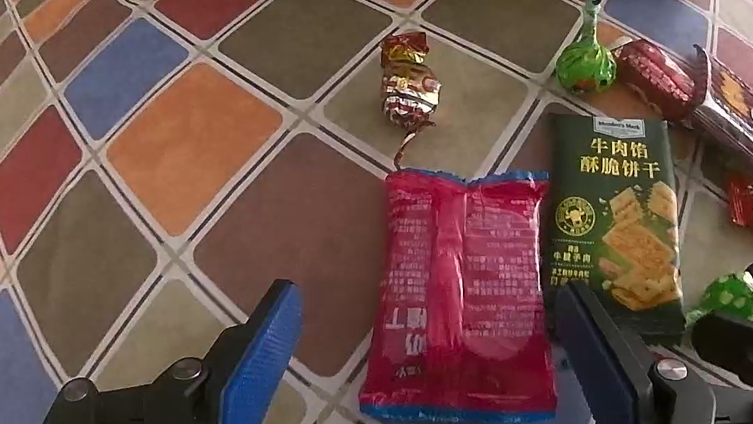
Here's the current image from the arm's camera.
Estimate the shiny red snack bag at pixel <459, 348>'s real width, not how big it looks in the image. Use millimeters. 46 mm.
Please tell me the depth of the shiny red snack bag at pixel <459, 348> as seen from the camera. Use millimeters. 108 mm.
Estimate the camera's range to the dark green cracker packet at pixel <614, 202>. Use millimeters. 131 mm.
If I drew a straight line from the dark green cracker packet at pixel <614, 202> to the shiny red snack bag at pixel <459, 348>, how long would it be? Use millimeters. 70 mm.
